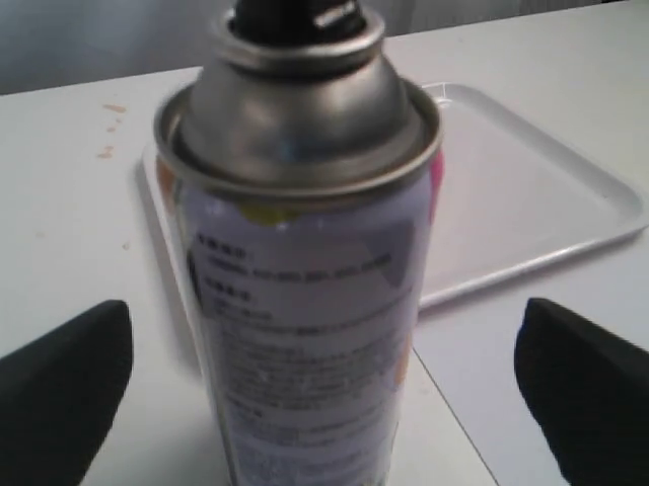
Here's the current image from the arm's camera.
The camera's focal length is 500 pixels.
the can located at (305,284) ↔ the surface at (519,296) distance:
0.183 m
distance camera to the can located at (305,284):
0.090 m
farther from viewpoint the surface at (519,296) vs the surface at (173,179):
The surface at (519,296)
